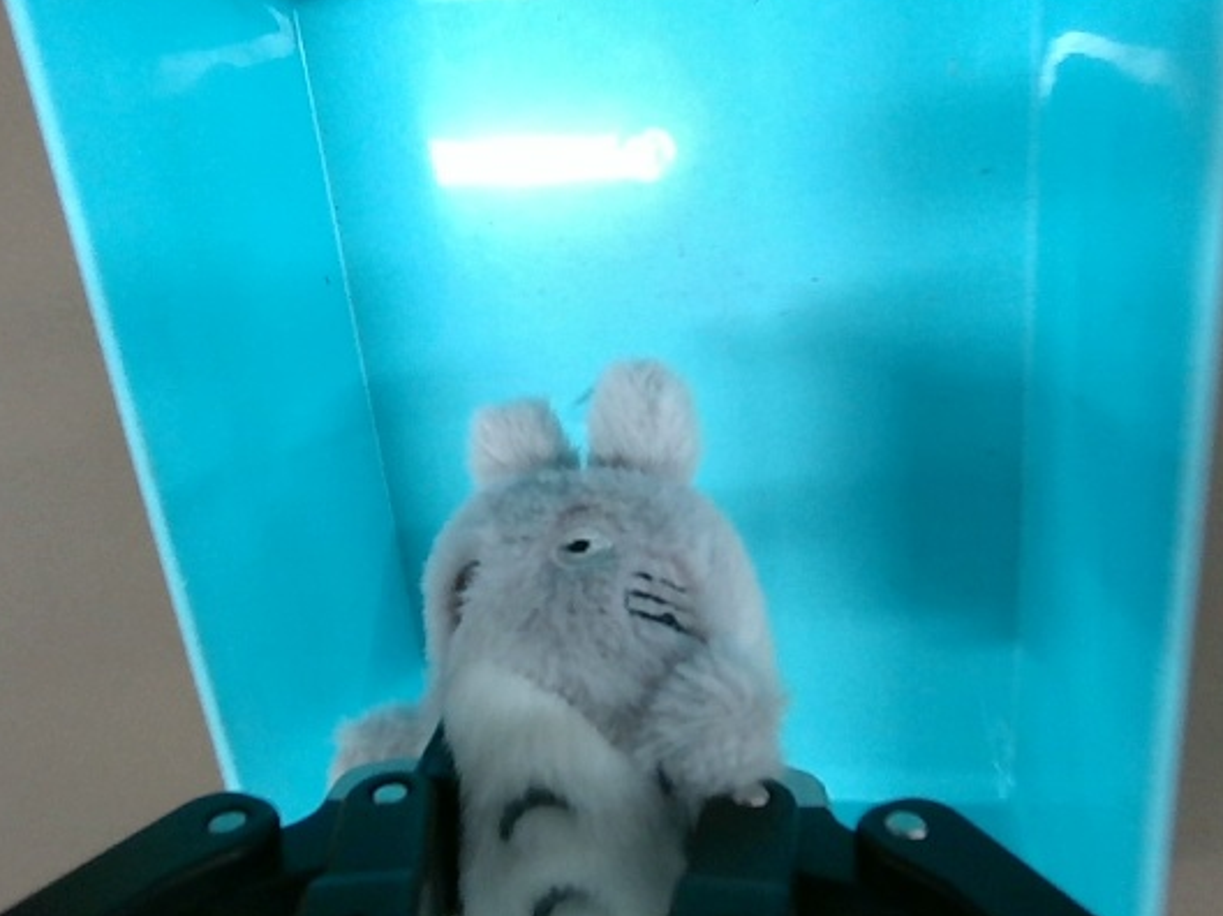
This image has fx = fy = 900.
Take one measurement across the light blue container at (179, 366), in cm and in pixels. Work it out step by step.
True span ≈ 24.6 cm
Edge pixels: (89, 294), (1214, 404)
Span in the image = √((1214 − 89)² + (404 − 294)²) = 1130 px
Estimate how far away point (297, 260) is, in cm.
27.7
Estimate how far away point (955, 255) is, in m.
0.27
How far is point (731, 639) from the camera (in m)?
0.13
